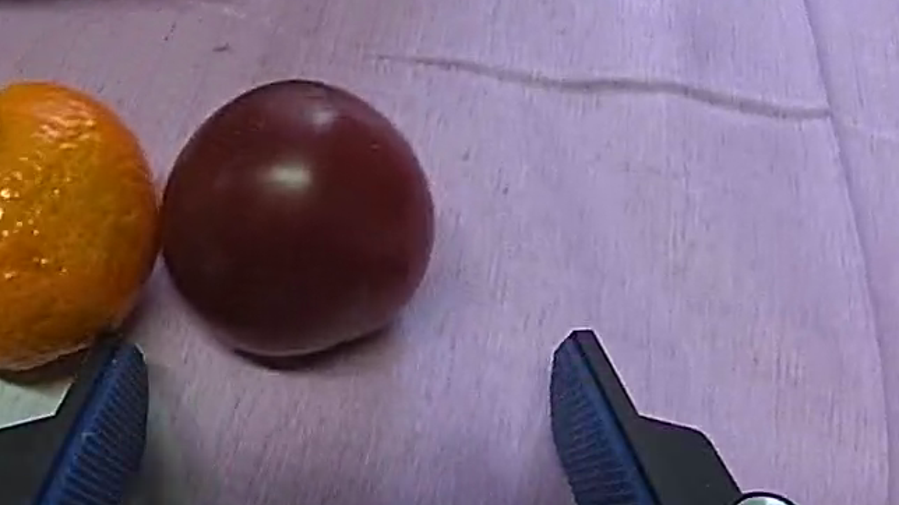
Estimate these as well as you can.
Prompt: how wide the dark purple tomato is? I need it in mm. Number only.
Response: 36

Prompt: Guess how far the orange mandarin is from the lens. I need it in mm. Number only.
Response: 106

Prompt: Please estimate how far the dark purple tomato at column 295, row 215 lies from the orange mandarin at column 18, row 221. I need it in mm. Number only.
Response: 36

